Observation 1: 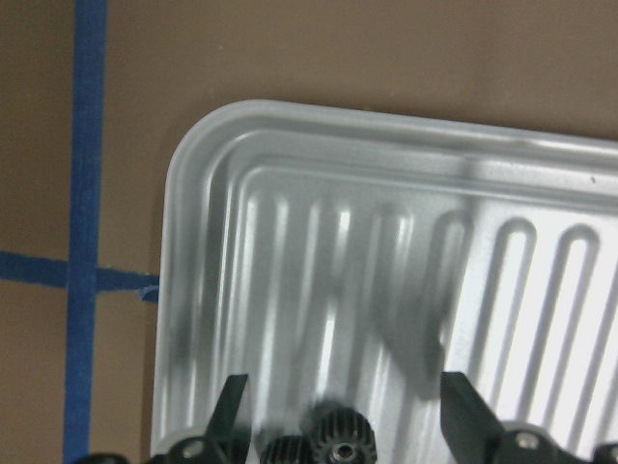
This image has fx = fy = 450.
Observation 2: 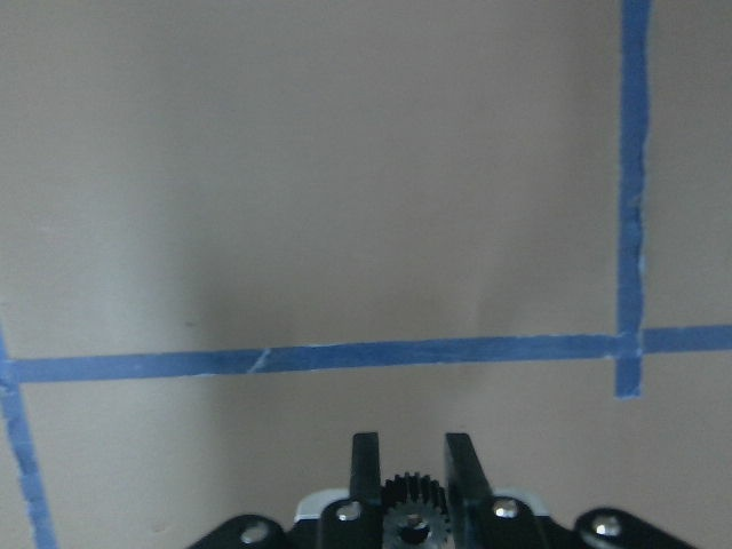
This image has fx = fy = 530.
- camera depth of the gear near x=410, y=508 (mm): 142
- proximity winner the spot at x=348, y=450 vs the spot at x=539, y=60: spot at x=539, y=60
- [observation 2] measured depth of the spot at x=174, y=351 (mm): 204
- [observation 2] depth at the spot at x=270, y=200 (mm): 191
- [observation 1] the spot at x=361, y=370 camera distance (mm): 157
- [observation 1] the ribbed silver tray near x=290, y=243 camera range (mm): 149
